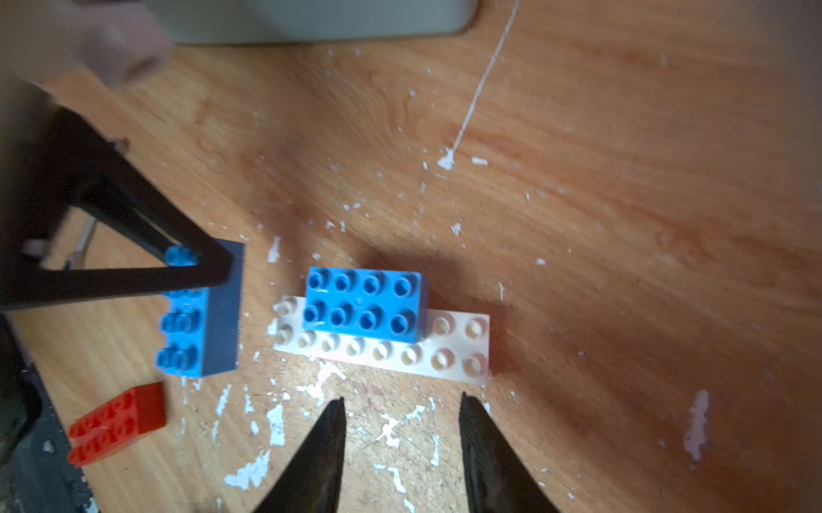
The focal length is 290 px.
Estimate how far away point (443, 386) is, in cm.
16.9
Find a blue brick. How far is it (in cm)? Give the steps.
Position in the image: (358, 302)
Opposite edges: (306, 299), (426, 308)
Apparent size = √((426 - 306)² + (308 - 299)²) = 120 px
True size ≈ 6.7 cm
Depth = focal length × true size / apparent size = 290 × 6.7 / 120 = 16.2 cm
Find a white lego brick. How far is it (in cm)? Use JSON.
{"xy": [449, 355], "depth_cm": 15.0}
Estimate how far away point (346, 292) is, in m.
0.151
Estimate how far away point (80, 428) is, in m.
0.219
